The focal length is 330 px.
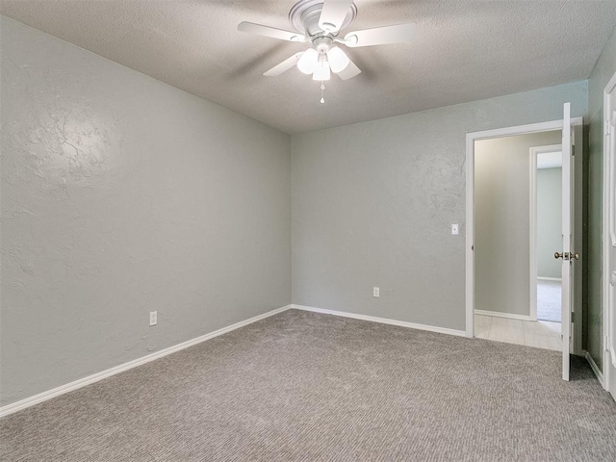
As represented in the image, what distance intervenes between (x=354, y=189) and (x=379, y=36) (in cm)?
236

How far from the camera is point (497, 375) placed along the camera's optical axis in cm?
249

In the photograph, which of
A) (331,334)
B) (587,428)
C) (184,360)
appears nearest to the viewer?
(587,428)

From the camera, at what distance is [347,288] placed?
13.5 feet

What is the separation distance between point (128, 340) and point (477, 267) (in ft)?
12.9

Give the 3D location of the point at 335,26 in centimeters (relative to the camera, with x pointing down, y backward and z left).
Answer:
(-104, -170, -14)

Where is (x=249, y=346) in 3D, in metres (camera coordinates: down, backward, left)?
(1.08, -3.11, 0.55)

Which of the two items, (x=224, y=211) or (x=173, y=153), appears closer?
(x=173, y=153)

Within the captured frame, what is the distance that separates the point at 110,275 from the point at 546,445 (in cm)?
292

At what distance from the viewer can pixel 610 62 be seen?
2.16m

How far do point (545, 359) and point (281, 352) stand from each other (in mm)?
2226

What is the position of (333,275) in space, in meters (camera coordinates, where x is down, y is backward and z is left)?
(0.57, -4.22, -0.32)

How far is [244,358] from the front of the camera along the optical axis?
2.82m

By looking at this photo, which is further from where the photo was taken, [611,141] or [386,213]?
[386,213]

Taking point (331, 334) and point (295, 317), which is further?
point (295, 317)

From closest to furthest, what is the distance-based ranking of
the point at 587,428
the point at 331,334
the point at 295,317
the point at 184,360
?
the point at 587,428 → the point at 184,360 → the point at 331,334 → the point at 295,317

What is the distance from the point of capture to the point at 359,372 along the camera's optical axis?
256 cm

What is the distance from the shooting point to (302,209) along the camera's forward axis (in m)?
4.46

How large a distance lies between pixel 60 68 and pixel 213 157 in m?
1.39

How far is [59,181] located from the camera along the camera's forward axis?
87.3 inches

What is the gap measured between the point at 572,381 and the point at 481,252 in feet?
6.58

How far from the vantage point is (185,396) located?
219 centimetres

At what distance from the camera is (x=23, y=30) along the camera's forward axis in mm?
2053
